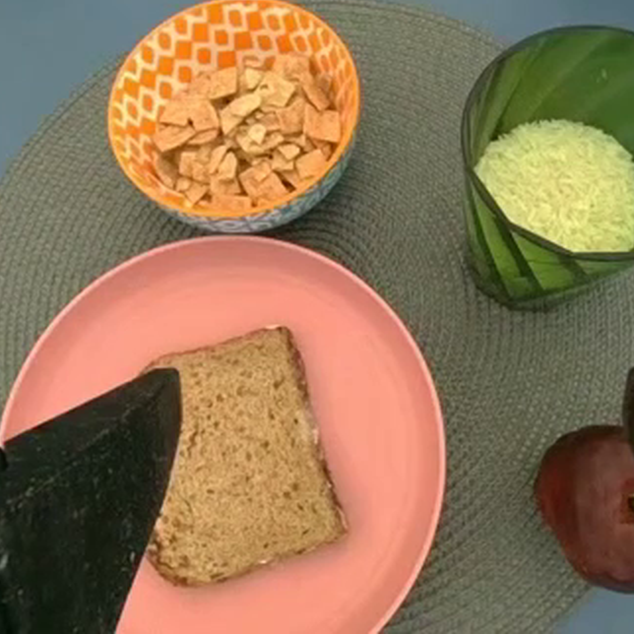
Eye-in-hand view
From the wrist camera's view, which side of the green cup faces toward the gripper: right or left? Answer in JSON.
=> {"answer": "left"}
Which is safer from a crop that removes the bottom part of the photo, the green cup or the fruit near (597, 507)? Answer in JSON.
=> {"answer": "the green cup"}
If you crop this photo from the bottom edge upward, is the green cup the last of the two to be cut away, compared with the fruit near (597, 507)? Answer in JSON.
=> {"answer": "yes"}
